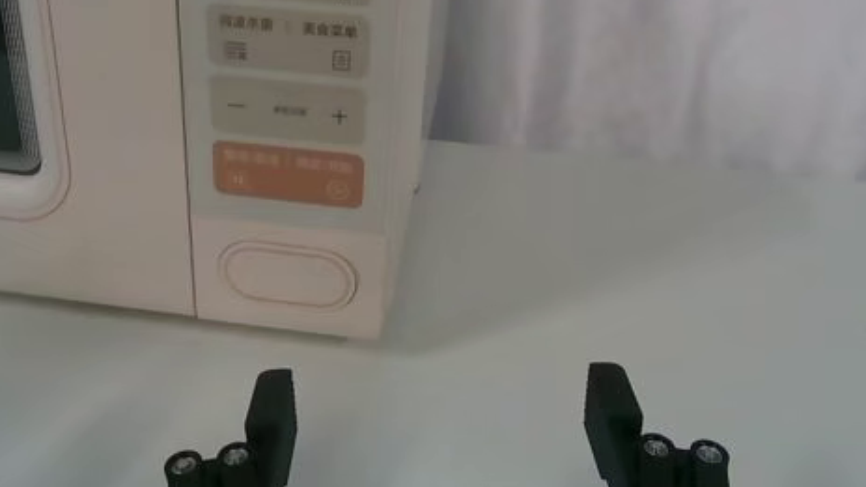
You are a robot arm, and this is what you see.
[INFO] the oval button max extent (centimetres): 5.6
